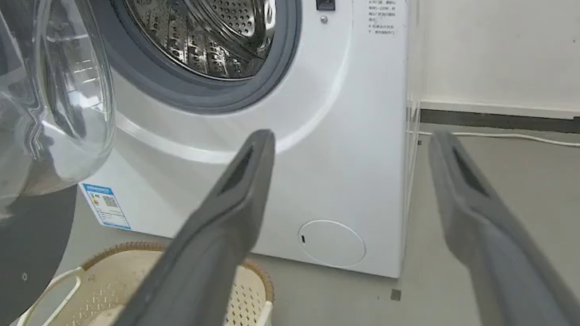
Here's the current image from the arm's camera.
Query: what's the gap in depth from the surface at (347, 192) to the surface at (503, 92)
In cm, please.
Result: approximately 34.6 centimeters
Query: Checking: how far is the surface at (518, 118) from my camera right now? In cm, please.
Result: approximately 94.4 centimeters
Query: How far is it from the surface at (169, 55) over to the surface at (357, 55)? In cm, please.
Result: approximately 37.0 centimeters
